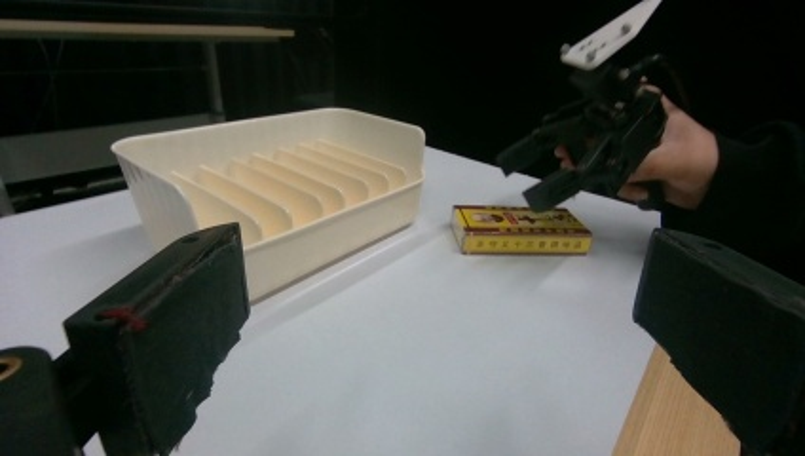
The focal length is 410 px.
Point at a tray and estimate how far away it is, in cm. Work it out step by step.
Position in the image: (333, 223)
Opposite edges: (145, 227), (419, 186)
Size in pixels = √((419 - 145)² + (227 - 186)²) = 277 px
Actual size ≈ 22.5 cm
Depth = focal length · actual size / size in pixels = 410 · 22.5 / 277 = 33.3 cm
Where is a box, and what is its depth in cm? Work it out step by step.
Position in the image: (521, 230)
Opposite edges: (454, 229), (587, 229)
Size in pixels = 587 - 454 = 133 px
Actual size ≈ 12.5 cm
Depth = focal length · actual size / size in pixels = 410 · 12.5 / 133 = 38.5 cm
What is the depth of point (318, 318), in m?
0.284
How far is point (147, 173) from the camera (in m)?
0.263
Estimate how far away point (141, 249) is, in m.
0.347
